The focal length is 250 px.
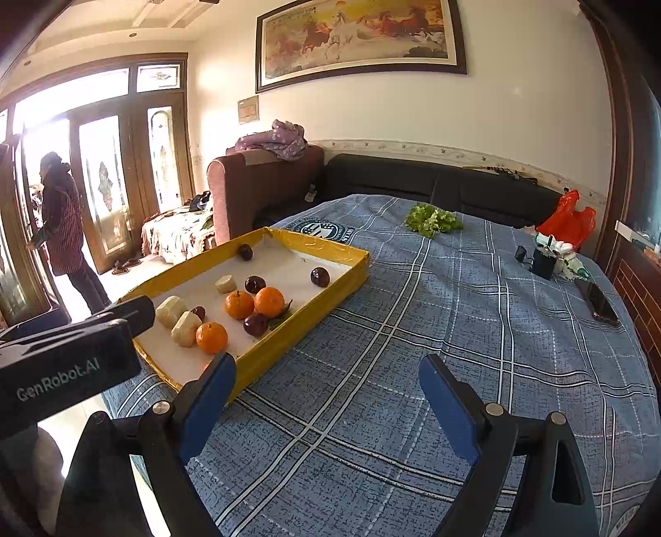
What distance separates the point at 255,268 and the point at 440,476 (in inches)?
15.04

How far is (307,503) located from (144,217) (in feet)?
10.880

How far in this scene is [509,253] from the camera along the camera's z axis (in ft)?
1.553

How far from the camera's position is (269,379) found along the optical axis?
0.749ft

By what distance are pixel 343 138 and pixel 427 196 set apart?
85.6 cm

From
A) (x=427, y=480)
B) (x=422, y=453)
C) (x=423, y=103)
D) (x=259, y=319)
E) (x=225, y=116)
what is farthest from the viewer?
(x=225, y=116)

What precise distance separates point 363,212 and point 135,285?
218.3cm

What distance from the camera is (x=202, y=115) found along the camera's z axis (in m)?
2.330

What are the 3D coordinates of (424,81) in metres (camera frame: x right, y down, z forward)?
(0.684, -1.427, 1.239)

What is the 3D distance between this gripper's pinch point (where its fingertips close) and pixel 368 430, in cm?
10.3

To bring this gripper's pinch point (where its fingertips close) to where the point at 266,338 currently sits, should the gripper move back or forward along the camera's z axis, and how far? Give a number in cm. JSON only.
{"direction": "forward", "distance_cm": 9.0}

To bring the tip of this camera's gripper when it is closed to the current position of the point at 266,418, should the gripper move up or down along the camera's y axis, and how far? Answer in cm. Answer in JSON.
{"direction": "down", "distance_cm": 7.5}

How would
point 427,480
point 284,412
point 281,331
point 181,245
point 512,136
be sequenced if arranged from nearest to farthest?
point 427,480 → point 284,412 → point 281,331 → point 512,136 → point 181,245

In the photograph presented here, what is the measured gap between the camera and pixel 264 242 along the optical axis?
1.559 ft

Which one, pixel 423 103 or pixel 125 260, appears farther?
pixel 125 260

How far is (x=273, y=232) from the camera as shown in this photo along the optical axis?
46.8 centimetres

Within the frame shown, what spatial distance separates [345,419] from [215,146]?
3.191 meters

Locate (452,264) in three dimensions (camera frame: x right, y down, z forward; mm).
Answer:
(225, -37, 412)

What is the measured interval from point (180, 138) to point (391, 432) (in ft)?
11.881

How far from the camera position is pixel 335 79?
152.8 centimetres

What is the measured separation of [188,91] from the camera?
7.316ft

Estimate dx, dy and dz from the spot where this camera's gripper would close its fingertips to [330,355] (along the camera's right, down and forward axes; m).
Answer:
(0.003, 0.036, 0.129)

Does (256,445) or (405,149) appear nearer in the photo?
(256,445)

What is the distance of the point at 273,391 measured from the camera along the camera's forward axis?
21.7 cm

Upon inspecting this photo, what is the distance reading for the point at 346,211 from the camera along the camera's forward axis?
0.681 m

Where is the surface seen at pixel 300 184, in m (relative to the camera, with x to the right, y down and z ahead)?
(-0.187, -0.713, 1.689)

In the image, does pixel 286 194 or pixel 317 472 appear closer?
pixel 317 472
